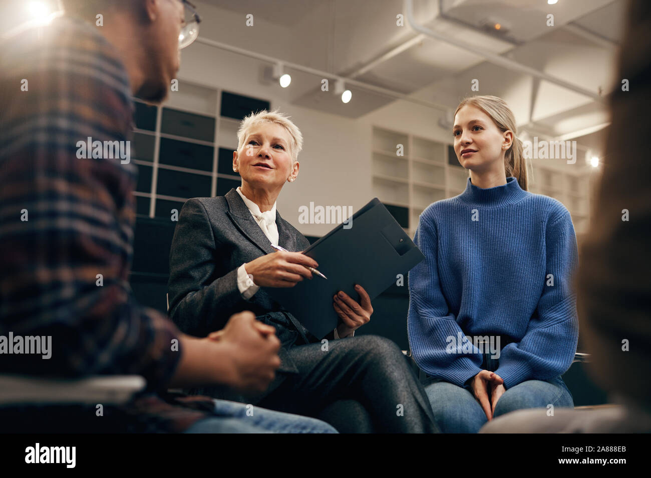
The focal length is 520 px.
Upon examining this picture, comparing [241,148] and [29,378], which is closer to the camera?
[29,378]

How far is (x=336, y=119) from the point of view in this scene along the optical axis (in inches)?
317

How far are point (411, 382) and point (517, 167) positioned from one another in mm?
1063

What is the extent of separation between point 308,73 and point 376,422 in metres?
6.22

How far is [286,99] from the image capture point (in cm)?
767

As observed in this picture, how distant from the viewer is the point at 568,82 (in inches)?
262

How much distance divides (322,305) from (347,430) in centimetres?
37

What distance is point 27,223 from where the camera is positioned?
57 cm

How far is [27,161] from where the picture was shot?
0.59 m

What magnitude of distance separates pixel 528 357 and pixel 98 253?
4.48 ft

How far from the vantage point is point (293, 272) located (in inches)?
53.7

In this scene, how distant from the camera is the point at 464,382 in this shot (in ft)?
5.31

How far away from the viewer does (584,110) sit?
8.04 m

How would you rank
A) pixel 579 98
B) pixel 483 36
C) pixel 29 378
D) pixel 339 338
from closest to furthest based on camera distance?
pixel 29 378 → pixel 339 338 → pixel 483 36 → pixel 579 98

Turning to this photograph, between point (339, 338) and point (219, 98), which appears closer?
point (339, 338)

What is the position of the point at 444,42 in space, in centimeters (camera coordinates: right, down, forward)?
(118, -195, 509)

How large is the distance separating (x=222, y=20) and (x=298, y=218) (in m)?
2.95

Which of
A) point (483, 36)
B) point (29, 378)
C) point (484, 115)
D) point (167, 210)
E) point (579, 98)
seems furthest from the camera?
point (579, 98)

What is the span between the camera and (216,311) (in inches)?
55.9

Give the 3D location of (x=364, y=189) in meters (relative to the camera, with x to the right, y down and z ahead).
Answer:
(0.62, -0.78, 8.13)

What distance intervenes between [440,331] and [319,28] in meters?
6.45

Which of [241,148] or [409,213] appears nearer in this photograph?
[241,148]

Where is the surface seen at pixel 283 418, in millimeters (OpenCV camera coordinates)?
(-90, 382, 1096)
